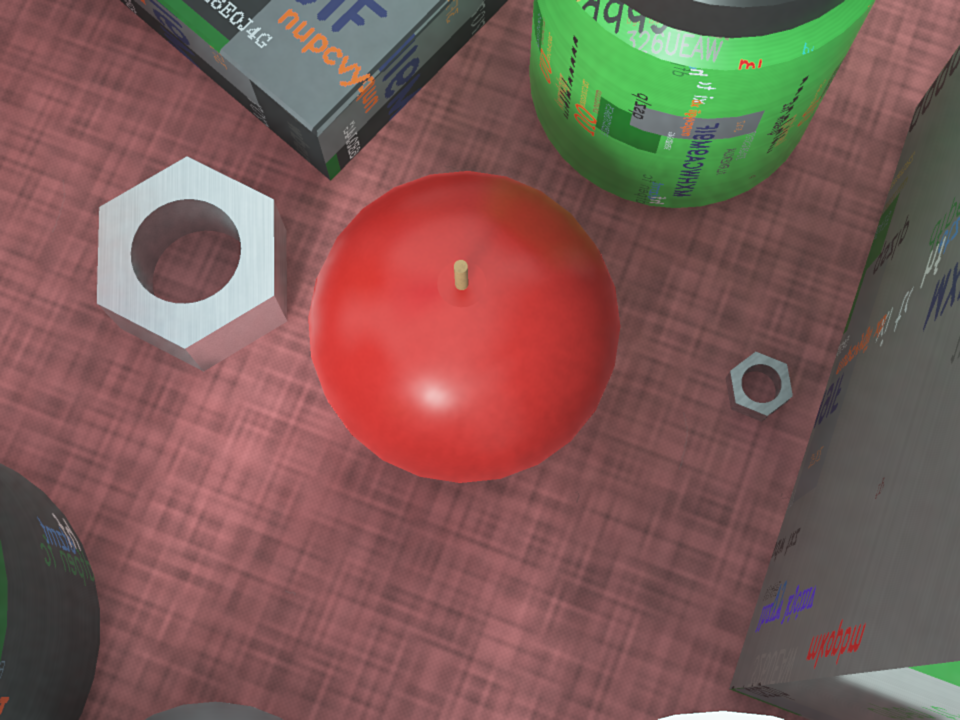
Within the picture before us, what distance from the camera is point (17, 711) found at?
0.820ft

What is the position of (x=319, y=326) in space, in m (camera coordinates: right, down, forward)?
(-0.032, -0.007, 0.272)

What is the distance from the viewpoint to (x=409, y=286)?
25.8cm

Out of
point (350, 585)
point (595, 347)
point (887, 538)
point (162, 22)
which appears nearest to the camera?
point (887, 538)

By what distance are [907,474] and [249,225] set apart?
157 mm

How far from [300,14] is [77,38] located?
6.5 cm

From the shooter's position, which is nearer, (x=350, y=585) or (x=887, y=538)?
(x=887, y=538)

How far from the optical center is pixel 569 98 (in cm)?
29.1

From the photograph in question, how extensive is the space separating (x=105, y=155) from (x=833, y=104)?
0.574ft

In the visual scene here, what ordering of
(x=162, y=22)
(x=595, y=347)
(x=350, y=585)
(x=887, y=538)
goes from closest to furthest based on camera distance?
(x=887, y=538) → (x=595, y=347) → (x=350, y=585) → (x=162, y=22)

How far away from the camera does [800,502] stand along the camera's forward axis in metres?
0.29

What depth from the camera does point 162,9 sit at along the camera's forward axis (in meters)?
0.31

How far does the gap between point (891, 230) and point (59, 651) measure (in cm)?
19.4

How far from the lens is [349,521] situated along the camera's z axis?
306mm

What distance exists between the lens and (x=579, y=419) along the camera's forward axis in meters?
0.27

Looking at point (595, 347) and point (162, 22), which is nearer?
point (595, 347)

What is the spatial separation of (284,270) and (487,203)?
0.07 m

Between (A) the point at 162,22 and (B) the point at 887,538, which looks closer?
(B) the point at 887,538

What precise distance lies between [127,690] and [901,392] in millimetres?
174

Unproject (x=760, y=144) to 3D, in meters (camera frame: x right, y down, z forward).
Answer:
(0.059, -0.045, 0.290)

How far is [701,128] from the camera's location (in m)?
0.28

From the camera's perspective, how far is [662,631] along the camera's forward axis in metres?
0.30

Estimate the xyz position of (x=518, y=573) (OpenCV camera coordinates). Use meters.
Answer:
(0.008, 0.047, 0.303)
